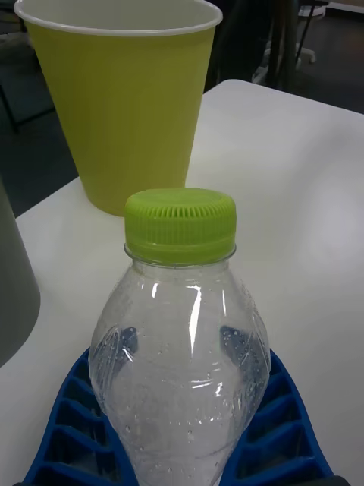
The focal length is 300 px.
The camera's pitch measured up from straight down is 48°.
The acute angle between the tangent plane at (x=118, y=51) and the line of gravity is 20°.
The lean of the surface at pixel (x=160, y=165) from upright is 18°.
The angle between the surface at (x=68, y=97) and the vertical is 4°.
